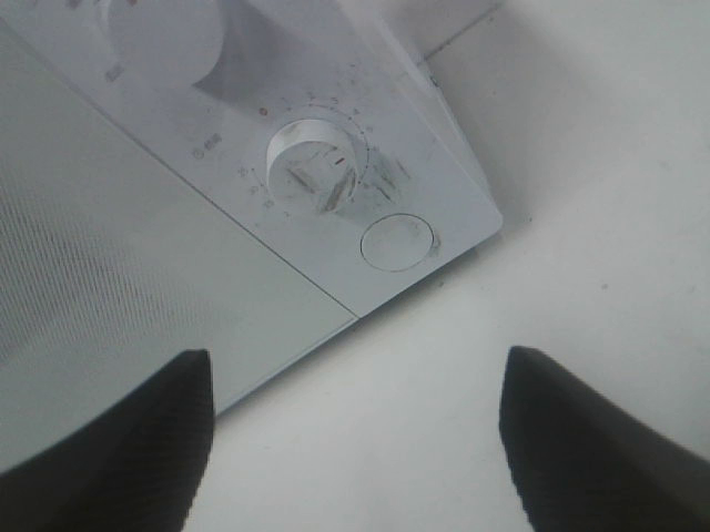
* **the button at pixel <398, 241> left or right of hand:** Right.
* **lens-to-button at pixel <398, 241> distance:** 0.265 meters.
